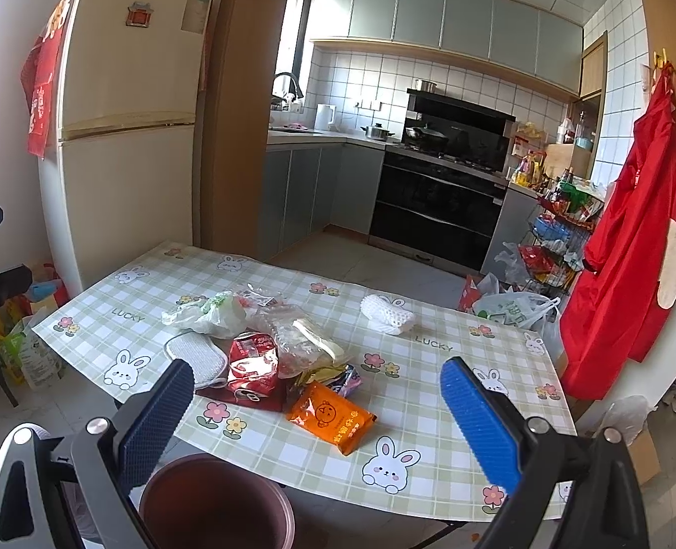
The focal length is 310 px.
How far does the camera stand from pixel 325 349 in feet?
1.58

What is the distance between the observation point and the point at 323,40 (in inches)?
82.68

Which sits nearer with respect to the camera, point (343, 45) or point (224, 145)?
point (224, 145)

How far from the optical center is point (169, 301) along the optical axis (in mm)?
644

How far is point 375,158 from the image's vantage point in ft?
7.01

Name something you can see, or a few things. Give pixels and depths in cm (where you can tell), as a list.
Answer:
- brown bin [218, 516]: 47.6 cm
- white foam net [388, 314]
- checked tablecloth [443, 356]
- red apron [628, 256]
- orange packet [332, 416]: 43.6 cm
- green-and-white plastic bag [211, 313]: 48.4 cm

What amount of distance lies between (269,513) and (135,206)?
893 millimetres

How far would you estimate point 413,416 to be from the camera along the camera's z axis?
1.598 ft

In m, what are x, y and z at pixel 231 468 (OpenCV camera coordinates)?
(-0.188, 0.353, 0.454)

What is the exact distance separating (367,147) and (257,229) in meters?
1.22

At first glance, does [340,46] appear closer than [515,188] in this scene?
No

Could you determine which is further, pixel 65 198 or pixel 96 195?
pixel 96 195

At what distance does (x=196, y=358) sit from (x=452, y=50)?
250.4 centimetres

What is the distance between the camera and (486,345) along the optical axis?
700mm

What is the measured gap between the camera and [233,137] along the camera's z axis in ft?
3.27

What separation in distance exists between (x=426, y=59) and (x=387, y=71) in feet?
1.25

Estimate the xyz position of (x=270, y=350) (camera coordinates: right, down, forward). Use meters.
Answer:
(-0.101, 0.115, 0.449)

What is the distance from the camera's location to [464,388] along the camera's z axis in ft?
0.32
